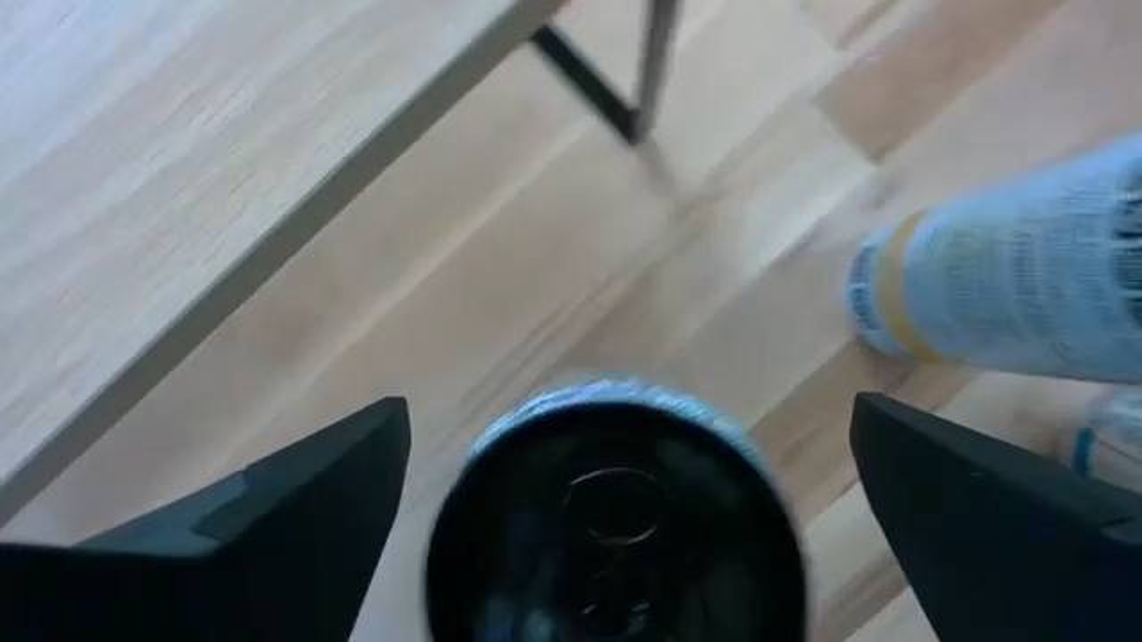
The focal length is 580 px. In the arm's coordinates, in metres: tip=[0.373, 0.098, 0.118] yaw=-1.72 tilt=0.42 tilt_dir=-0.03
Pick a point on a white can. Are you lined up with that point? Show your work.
White can: pixel (993, 286)
Where the gripper would land: (619, 393)
Offset right in the picture ≈ 0.090 m
Offset up in the picture ≈ 0.031 m
Picture right, in the arm's axes = (cos(yaw), sin(yaw)) = (cos(-1.72), sin(-1.72)) = (-0.149, -0.989)
Picture up, in the arm's axes = (-sin(yaw), cos(yaw)) = (0.989, -0.149)
Move = offset right × picture right + offset up × picture up = 0.090 × (-0.149, -0.989) + 0.031 × (0.989, -0.149) = (0.017, -0.094) m
Target = tip + move = (0.373, 0.098) + (0.017, -0.094) = (0.390, 0.004) m
Length of the move = √(0.017² + (-0.094)²) = 0.096 m
Lined up (within 0.02 m)? 0.096 ≥ 0.02, so no
